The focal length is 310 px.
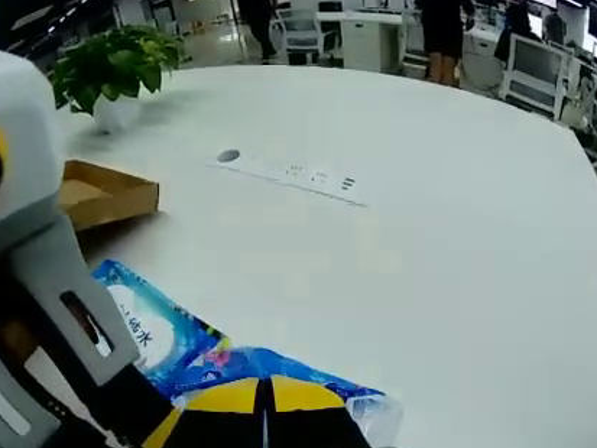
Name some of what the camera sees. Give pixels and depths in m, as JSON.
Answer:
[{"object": "small white strip", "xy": [299, 175], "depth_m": 0.434}, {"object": "blue printed soft packet", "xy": [179, 337], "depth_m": 0.222}, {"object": "white table", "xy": [451, 236], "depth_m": 0.324}, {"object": "flat brown cardboard box", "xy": [107, 197], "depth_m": 0.301}, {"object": "potted green plant", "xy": [112, 65], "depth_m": 0.554}]

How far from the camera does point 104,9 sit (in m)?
4.163

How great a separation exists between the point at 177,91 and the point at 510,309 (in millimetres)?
1045

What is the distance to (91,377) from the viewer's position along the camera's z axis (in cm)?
6.9

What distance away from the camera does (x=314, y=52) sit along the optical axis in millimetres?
2929

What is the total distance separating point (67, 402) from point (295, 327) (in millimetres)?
247

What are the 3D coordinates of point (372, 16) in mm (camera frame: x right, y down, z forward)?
(836, -2189, 2610)

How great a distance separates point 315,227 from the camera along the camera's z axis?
0.352 m

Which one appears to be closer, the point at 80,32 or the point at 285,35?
the point at 285,35

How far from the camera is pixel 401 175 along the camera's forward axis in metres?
0.417

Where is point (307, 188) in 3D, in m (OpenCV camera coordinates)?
(0.012, -0.048, 0.410)

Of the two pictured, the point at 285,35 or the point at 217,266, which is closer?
the point at 217,266

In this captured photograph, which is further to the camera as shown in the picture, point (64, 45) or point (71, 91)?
point (64, 45)

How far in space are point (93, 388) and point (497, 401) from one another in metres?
0.278

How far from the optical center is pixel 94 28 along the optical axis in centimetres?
427.9

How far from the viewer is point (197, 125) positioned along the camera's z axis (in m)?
0.629

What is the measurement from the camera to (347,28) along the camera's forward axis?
2.500 meters

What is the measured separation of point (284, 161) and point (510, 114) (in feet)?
1.986
